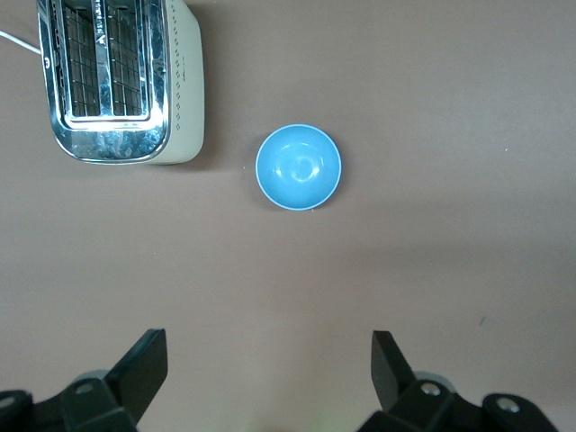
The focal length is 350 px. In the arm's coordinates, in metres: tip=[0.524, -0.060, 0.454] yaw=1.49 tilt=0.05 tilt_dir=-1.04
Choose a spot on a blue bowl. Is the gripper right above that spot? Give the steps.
Blue bowl: at (299, 164)
Spot straight below the gripper: (295, 225)
Gap right in the picture ≈ 0.010 m
Gap up in the picture ≈ 0.105 m
Picture right, in the arm's axes = (cos(yaw), sin(yaw)) = (cos(1.49), sin(1.49)) = (0.081, 0.997)
Picture up, in the arm's axes = (-sin(yaw), cos(yaw)) = (-0.997, 0.081)
Move = gap right × picture right + gap up × picture up = 0.010 × (0.081, 0.997) + 0.105 × (-0.997, 0.081) = (-0.104, 0.018) m
Target = tip + move = (0.524, -0.060) + (-0.104, 0.018) = (0.420, -0.042) m
Distance to move = √((-0.104)² + 0.018²) = 0.106 m
Lined up (within 0.02 m)? 0.106 ≥ 0.02, so no
